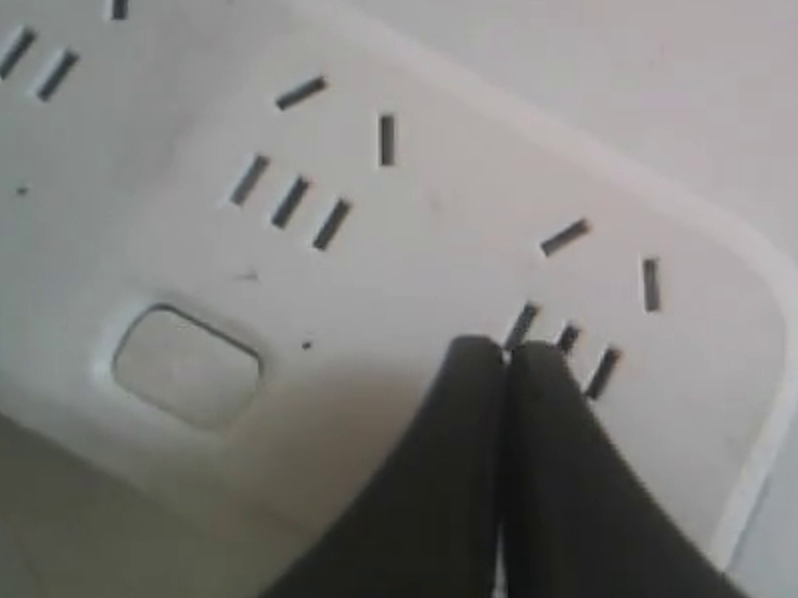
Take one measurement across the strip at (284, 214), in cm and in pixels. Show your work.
True span ~ 7.2 cm
Edges: (154, 494), (373, 24)
Span in the image = sqrt((373 - 154)**2 + (494 - 24)**2) = 519 px
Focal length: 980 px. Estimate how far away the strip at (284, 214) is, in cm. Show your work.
Distance = focal length * true span / span in the image = 980 * 7.2 / 519 = 13.6 cm
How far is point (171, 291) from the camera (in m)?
0.133
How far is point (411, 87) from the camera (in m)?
0.142
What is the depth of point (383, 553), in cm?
8.2
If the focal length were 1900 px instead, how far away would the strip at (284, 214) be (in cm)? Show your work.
Distance = focal length * true span / span in the image = 1900 * 7.2 / 519 = 26.4 cm
